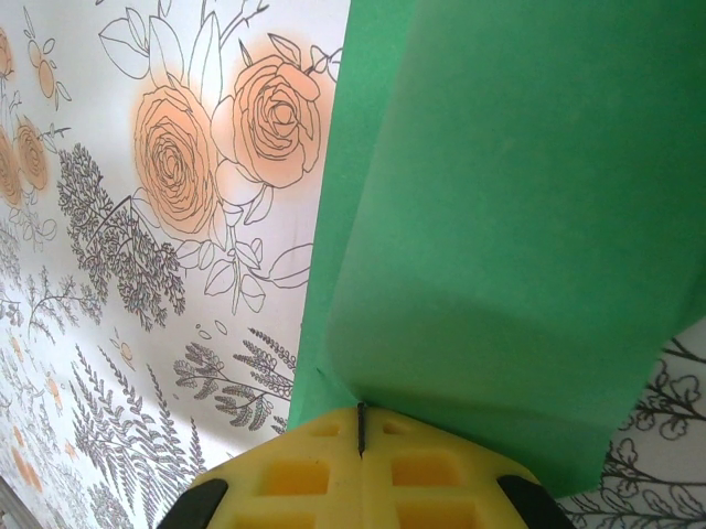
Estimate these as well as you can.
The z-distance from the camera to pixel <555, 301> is 0.061 meters.
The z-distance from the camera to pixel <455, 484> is 0.067 meters.
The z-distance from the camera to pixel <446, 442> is 0.073 meters.
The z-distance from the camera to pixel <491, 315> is 0.066 meters.
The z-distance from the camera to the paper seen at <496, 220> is 0.062 meters.
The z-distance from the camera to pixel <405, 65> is 0.064 meters.
